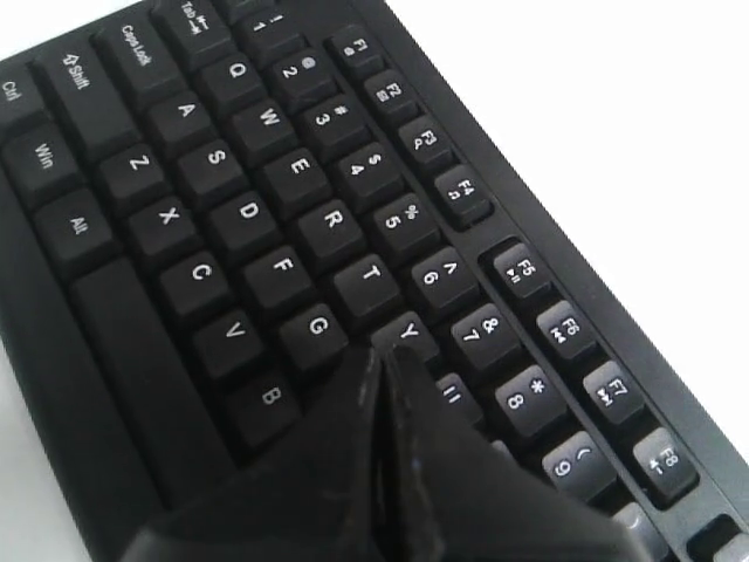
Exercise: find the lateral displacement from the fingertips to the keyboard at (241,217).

Left 3.7 centimeters.

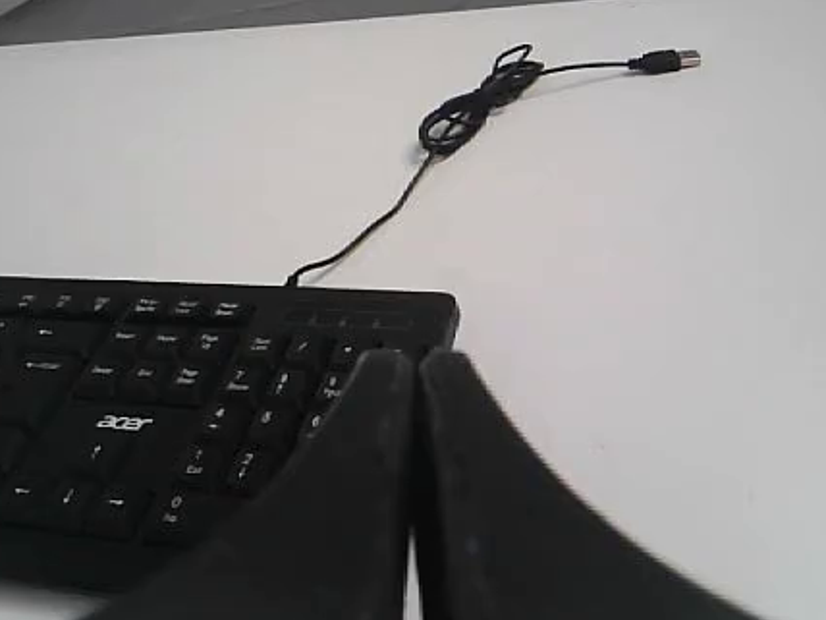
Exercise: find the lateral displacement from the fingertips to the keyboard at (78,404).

Left 12.5 centimeters.

